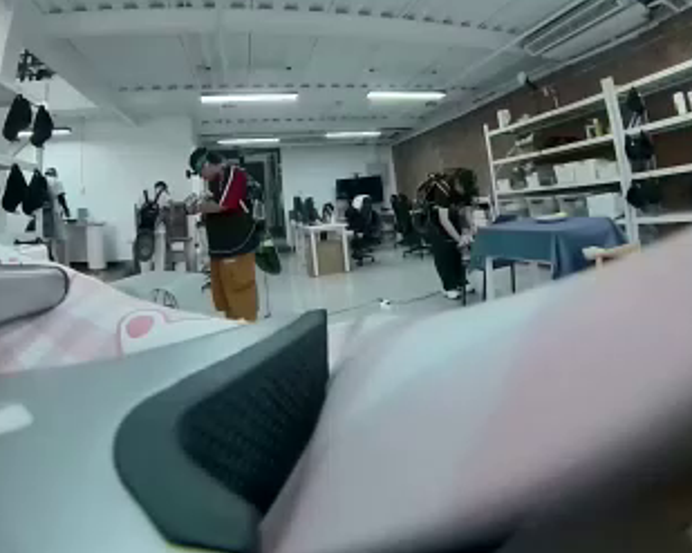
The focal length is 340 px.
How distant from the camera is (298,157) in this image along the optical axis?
4192 millimetres

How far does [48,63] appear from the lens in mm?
2129

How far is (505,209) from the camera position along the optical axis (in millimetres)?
4331

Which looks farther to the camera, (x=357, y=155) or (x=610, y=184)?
(x=357, y=155)

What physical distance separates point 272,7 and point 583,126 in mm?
3577

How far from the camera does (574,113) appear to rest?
2.955 metres

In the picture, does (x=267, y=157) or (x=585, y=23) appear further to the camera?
(x=267, y=157)

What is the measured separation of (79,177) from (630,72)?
6917 millimetres

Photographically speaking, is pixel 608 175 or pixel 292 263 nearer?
pixel 608 175

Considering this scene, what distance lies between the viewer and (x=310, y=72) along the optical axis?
12.034 feet

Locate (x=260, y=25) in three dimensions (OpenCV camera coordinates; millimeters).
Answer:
(-756, -2059, 2273)

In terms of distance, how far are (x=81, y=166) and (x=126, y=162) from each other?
67.1cm

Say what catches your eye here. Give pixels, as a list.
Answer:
- cloth [637,377]

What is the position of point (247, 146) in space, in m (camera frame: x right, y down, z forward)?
(-1.280, -1.590, 3.999)

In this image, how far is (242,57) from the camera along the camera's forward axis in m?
3.078

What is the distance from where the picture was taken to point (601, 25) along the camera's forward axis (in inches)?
87.73

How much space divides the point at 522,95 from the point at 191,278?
4.478 meters

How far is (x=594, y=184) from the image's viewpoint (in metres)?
3.027
